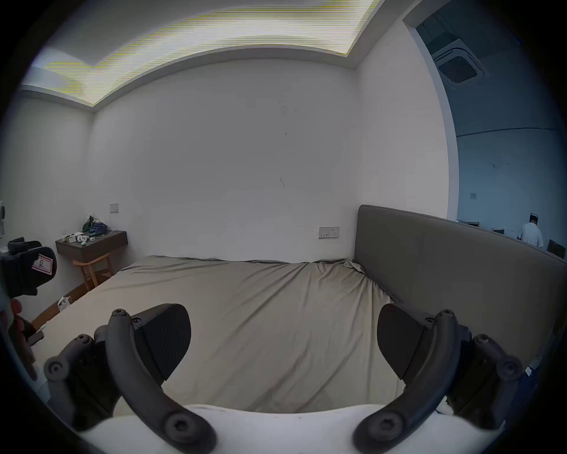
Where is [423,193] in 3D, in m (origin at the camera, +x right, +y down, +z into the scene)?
(0.718, -0.176, 0.658)

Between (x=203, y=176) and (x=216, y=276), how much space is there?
0.78 meters

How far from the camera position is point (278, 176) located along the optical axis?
4.104 ft

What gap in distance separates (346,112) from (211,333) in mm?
1777

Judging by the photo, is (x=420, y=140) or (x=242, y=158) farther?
(x=242, y=158)

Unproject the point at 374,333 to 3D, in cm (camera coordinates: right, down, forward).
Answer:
(39.7, 45.9, 56.5)

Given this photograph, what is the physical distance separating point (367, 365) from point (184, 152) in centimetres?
174.7

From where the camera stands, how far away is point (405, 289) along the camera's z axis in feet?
2.28

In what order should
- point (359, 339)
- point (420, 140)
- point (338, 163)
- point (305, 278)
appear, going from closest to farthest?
point (359, 339) → point (420, 140) → point (305, 278) → point (338, 163)

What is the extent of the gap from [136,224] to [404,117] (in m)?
2.32

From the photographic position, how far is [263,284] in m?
1.02

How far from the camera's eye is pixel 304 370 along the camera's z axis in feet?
1.41

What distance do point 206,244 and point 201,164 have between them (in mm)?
665

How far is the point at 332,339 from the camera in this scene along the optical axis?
57.2cm

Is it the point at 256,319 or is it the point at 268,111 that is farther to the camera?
the point at 268,111

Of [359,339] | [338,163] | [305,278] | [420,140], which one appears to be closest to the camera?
[359,339]

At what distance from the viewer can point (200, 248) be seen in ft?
4.35

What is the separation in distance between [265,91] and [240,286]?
150.9 centimetres

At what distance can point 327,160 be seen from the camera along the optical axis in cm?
124.6

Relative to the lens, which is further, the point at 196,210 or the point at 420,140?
the point at 196,210

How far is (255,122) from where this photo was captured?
3.779ft

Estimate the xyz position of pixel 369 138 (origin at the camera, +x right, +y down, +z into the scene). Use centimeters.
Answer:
(69.5, -72.0, 111.9)

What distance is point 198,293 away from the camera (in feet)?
2.78
